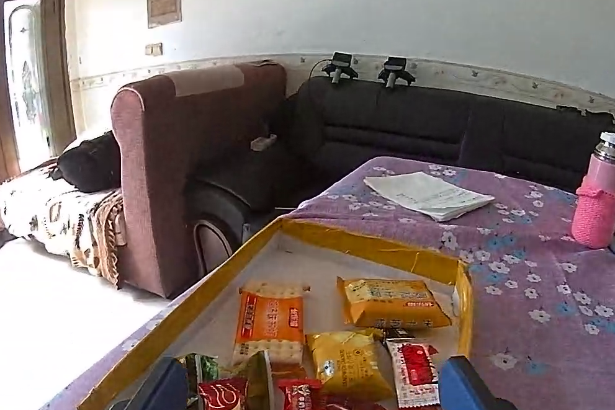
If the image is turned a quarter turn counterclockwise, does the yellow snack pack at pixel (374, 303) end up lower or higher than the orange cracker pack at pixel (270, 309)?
higher
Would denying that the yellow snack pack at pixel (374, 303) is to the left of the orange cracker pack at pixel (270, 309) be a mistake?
no
